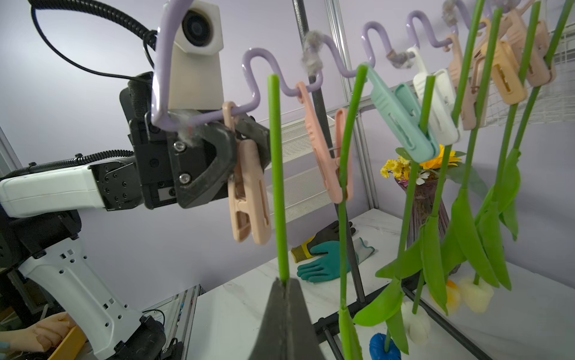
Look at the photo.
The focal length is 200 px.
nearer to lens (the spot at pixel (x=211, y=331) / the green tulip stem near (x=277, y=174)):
The green tulip stem near (x=277, y=174).
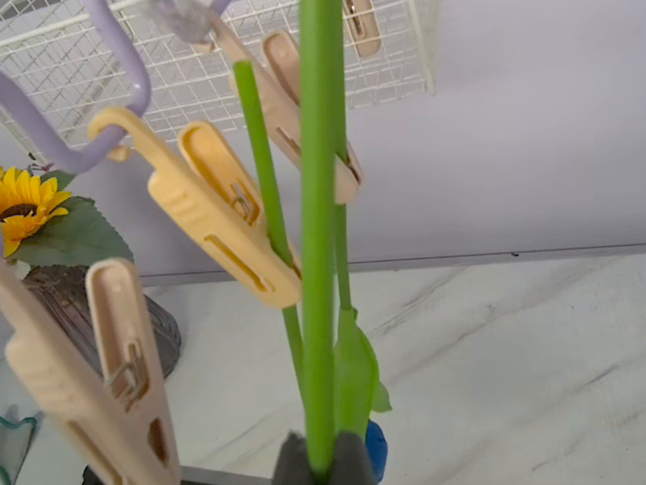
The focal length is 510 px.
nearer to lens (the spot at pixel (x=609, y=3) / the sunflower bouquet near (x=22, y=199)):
The spot at pixel (x=609, y=3).
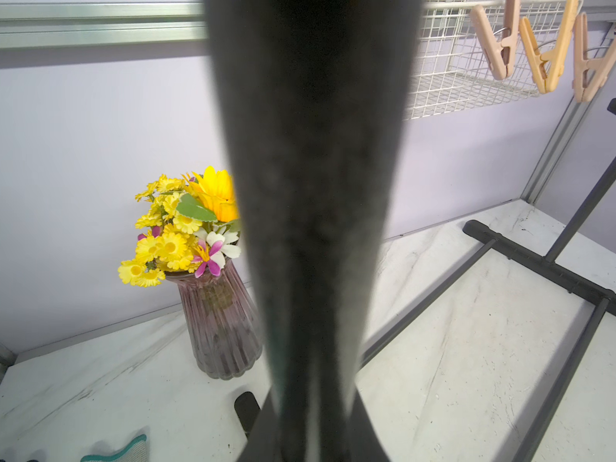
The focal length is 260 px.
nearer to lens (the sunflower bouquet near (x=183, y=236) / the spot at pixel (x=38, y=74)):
The sunflower bouquet near (x=183, y=236).
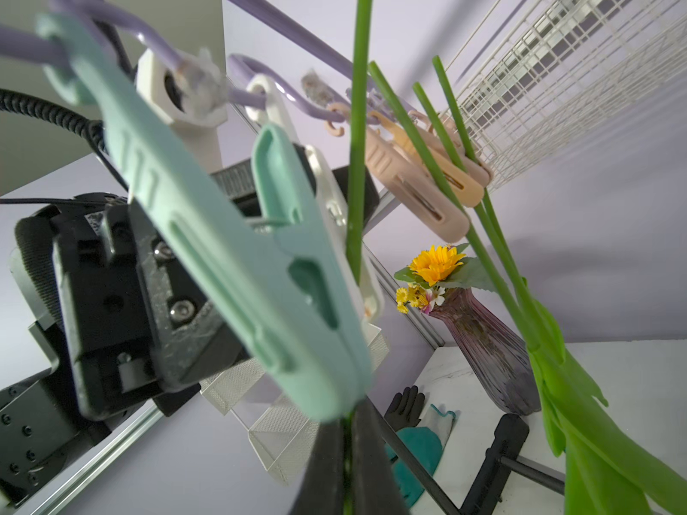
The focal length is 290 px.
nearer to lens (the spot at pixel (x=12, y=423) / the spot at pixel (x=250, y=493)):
The spot at pixel (x=12, y=423).
